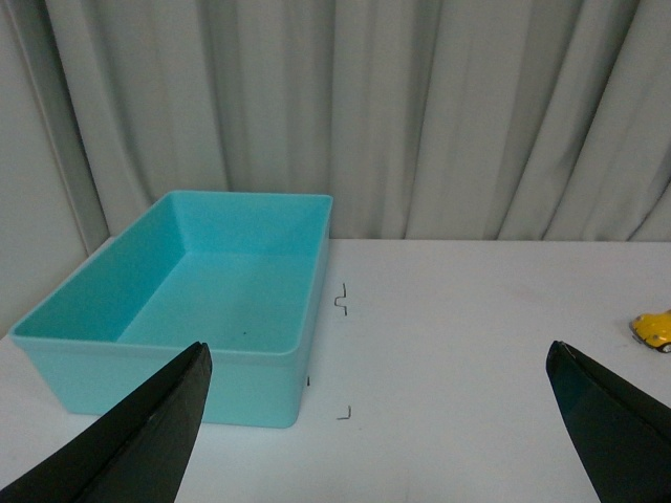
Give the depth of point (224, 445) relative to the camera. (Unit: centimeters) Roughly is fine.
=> around 36 cm
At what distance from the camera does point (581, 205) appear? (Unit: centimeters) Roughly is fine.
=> around 61 cm
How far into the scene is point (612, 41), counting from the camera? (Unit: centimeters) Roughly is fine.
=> around 51 cm
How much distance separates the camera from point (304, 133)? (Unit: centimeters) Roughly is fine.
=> around 57 cm
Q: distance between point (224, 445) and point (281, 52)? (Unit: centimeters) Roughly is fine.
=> around 44 cm
